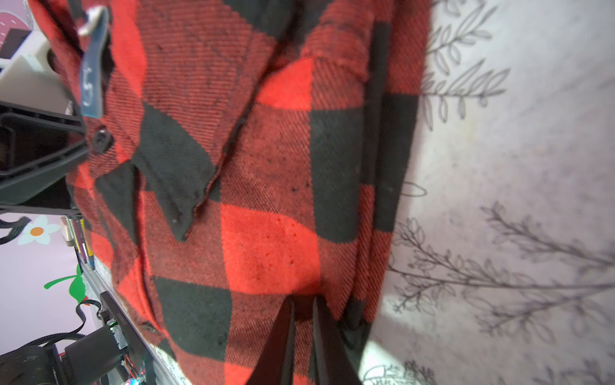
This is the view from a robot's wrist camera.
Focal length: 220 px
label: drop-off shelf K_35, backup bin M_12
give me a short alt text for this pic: gripper over checked fabric on a table
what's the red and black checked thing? a piece of folded fabric, maybe a shirt
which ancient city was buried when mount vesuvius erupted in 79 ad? pompeii was buried by the eruption, along with nearby herculaneum.
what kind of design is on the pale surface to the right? it has thin grey leafy branches printed on it.
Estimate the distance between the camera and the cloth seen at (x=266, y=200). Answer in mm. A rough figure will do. 84
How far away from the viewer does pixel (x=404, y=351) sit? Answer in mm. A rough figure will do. 83
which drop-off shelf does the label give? K_35
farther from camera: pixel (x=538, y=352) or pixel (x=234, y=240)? pixel (x=234, y=240)
